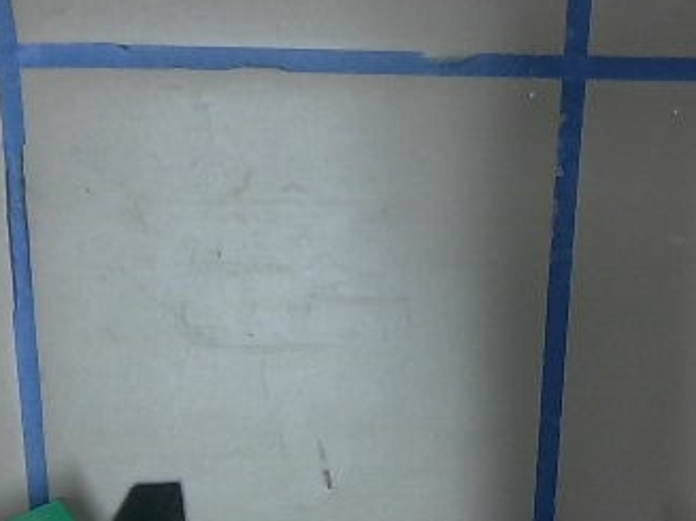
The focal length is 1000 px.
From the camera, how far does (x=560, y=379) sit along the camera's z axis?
0.446 meters

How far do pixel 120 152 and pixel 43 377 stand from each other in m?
0.114

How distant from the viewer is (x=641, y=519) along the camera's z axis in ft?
1.511

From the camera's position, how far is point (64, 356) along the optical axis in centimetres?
46.5

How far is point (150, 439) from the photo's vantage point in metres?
0.473

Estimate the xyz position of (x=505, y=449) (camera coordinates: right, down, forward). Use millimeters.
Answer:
(73, 88, 458)

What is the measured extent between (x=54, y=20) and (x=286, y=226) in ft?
0.423

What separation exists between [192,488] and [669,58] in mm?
291

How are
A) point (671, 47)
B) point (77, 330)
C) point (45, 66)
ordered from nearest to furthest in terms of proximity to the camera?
point (671, 47)
point (45, 66)
point (77, 330)

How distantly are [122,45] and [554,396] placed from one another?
0.798ft

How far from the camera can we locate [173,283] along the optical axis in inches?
17.76

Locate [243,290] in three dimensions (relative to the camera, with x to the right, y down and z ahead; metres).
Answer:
(-0.046, 0.013, 0.449)

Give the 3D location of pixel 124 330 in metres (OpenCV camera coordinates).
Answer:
(-0.101, 0.032, 0.459)

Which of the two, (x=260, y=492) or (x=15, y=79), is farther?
(x=260, y=492)

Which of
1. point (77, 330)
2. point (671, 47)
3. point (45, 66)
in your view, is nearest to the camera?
point (671, 47)

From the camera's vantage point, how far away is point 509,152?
42.1cm

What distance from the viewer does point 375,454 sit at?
464mm

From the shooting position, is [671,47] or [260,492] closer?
[671,47]

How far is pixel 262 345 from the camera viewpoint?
0.455 meters

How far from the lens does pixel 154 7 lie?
419 mm

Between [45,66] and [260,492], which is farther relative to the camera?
[260,492]

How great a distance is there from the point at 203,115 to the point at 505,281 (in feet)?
0.489

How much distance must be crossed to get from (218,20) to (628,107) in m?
0.175
